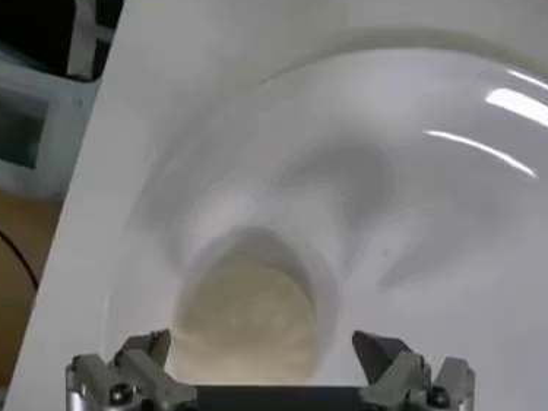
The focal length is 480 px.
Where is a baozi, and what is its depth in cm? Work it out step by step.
Location: (249, 321)
Edge pixels: (173, 318), (317, 318)
Size in the image = 317 - 173 = 144 px
Actual size ≈ 7.7 cm
Distance = focal length · actual size / size in the image = 480 · 7.7 / 144 = 25.7 cm
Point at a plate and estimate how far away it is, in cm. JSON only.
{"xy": [469, 249], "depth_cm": 26.5}
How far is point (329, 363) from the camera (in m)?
0.270
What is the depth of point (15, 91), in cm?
82.9
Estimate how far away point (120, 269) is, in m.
0.258
